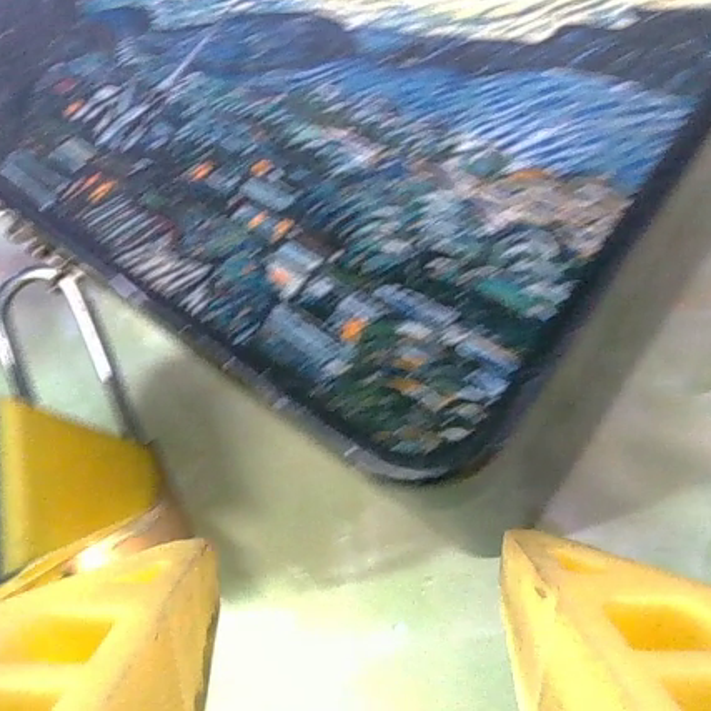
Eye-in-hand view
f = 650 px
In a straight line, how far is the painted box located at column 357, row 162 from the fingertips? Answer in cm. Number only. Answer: 7
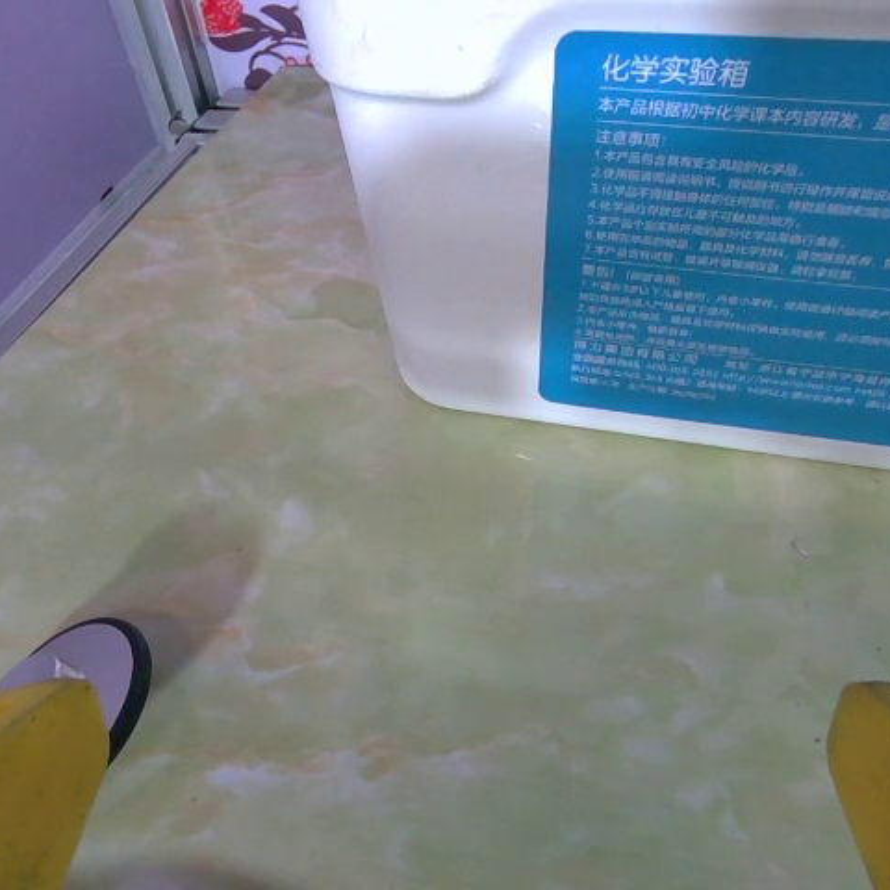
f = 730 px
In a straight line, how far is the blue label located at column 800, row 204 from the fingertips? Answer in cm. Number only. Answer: 12
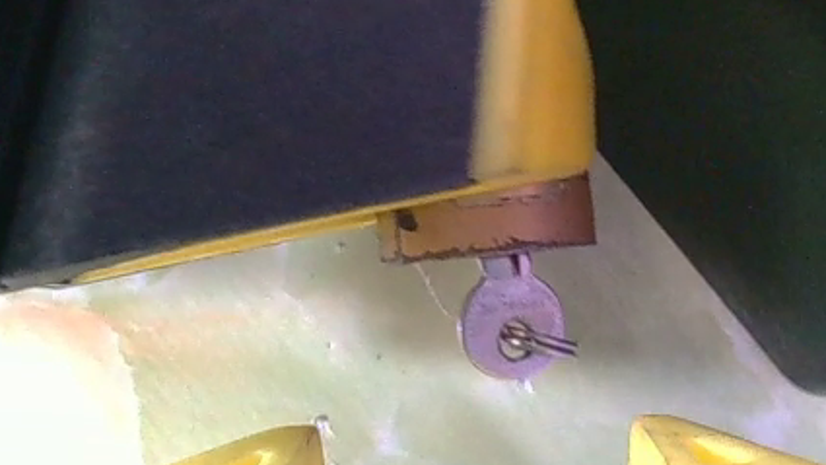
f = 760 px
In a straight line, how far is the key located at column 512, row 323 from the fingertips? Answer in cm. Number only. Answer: 2
